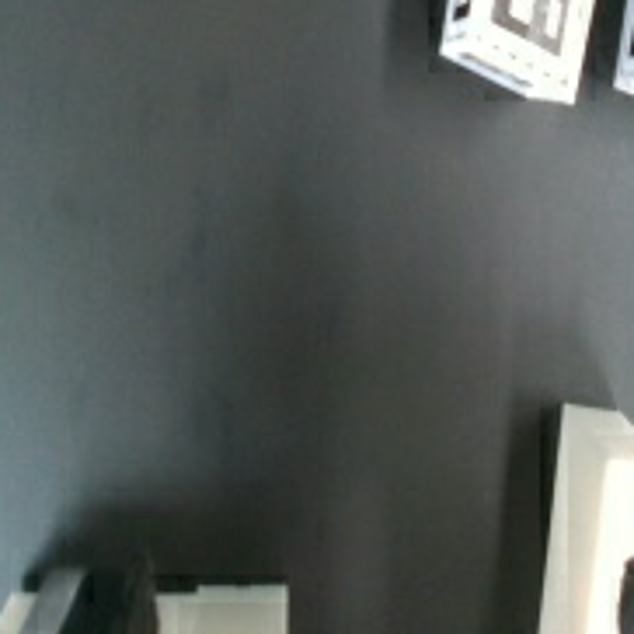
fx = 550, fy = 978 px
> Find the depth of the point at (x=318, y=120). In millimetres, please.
Approximately 171 mm.
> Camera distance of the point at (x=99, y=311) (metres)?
About 0.179 m from the camera.
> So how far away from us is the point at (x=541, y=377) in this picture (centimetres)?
It's about 18.3 cm away.
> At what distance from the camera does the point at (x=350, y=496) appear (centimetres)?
18.8 cm or so.
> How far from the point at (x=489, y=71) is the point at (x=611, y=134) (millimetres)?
Around 45 mm, point to point.
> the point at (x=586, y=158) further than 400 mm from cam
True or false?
False.
